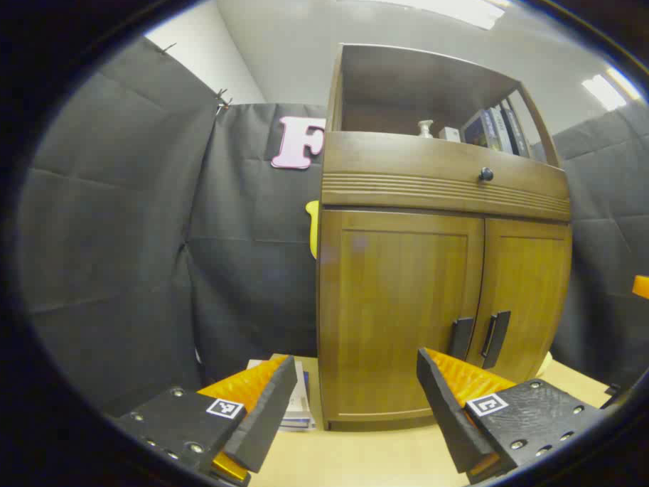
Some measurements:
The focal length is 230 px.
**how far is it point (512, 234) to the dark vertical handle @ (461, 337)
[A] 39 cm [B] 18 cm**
[B]

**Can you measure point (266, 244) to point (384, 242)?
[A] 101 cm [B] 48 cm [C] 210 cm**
[B]

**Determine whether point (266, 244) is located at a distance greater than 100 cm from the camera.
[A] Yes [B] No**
[B]

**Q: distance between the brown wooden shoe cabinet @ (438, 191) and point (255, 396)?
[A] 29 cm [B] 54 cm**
[A]

